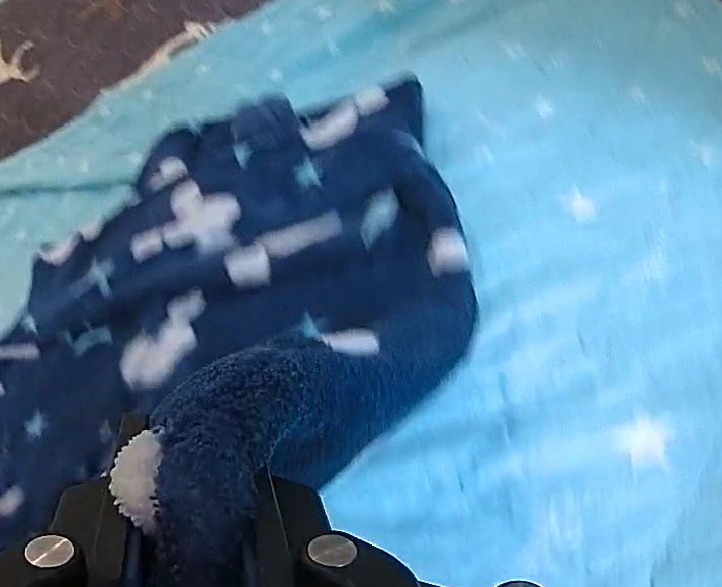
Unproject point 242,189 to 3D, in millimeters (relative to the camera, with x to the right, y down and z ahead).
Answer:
(-85, -75, 446)

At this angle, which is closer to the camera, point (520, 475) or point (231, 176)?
point (520, 475)

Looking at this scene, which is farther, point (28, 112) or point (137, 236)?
point (28, 112)

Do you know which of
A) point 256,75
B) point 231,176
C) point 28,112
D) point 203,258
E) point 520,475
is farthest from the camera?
point 28,112

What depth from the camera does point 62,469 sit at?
1.073 ft

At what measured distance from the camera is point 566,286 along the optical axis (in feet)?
1.155

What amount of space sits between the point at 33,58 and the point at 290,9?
666 millimetres

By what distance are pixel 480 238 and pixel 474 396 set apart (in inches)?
5.26

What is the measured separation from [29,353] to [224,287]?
0.197 m

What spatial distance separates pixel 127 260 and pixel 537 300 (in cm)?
28.9

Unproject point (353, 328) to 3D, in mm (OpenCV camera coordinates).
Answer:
(-4, 18, 328)

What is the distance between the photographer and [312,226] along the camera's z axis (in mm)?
389

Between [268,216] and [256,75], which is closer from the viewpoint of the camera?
[268,216]

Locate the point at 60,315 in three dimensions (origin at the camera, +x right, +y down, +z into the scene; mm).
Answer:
(-236, 19, 455)

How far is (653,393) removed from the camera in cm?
28.0

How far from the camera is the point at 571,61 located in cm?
57.3

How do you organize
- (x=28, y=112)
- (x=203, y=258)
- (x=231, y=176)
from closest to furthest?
(x=203, y=258) < (x=231, y=176) < (x=28, y=112)

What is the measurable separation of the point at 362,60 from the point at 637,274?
0.630 meters

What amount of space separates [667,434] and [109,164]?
912 millimetres

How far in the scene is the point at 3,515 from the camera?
312 mm

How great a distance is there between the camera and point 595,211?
0.398 metres

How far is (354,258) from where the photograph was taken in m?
0.365

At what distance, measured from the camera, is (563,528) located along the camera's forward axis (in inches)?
9.68
